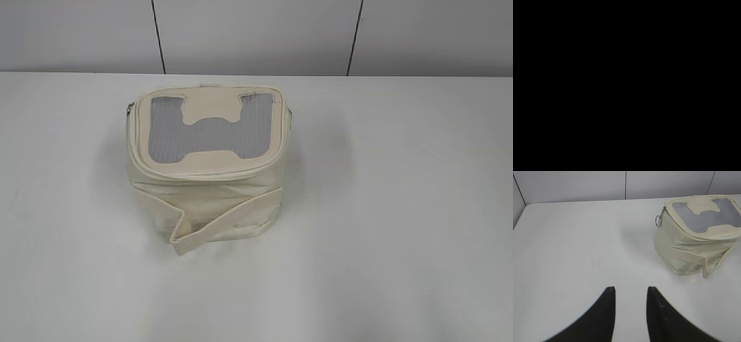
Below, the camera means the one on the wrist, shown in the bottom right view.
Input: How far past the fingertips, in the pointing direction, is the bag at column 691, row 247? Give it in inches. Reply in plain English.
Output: Roughly 9.9 inches ahead of the tips.
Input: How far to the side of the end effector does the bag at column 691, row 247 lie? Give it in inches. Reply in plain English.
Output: It's 5.2 inches to the right.
